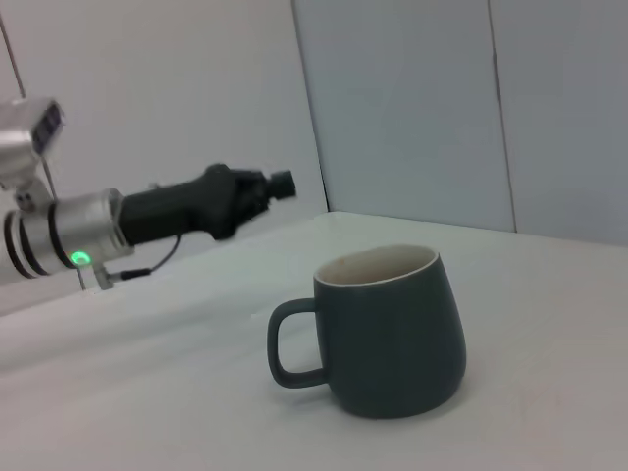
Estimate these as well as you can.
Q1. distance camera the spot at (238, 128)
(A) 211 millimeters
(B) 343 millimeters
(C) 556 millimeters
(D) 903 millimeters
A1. D

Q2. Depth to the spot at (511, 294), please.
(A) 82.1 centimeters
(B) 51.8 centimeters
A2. B

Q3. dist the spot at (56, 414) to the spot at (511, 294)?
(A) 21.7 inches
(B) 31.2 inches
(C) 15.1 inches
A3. C

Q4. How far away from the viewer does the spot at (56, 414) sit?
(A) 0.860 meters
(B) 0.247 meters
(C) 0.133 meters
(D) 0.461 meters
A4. D

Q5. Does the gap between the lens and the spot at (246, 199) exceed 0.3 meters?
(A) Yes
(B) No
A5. A

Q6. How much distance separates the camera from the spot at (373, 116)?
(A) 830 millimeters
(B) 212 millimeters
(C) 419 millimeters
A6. A

